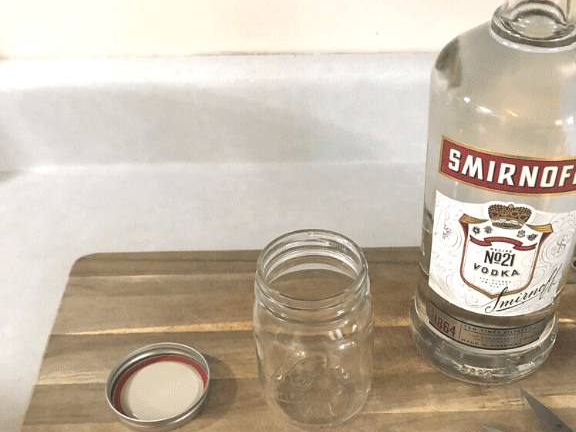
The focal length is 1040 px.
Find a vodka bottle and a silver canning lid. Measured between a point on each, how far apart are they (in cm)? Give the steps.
Vodka bottle: at (514, 150), depth ≈ 60.6 cm
Silver canning lid: at (158, 387), depth ≈ 68.9 cm
Offset across the image ≈ 26.5 cm
Depth offset = 68.9 - 60.6 = 8.3 cm
Distance = sqrt(offset across the image^2 + depth offset^2) = sqrt(26.5^2 + 8.3^2) = 27.8 cm
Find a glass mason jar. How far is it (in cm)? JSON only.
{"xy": [313, 326], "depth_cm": 64.1}
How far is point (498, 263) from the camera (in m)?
0.621
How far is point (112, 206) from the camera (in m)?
0.850
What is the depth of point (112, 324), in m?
0.727
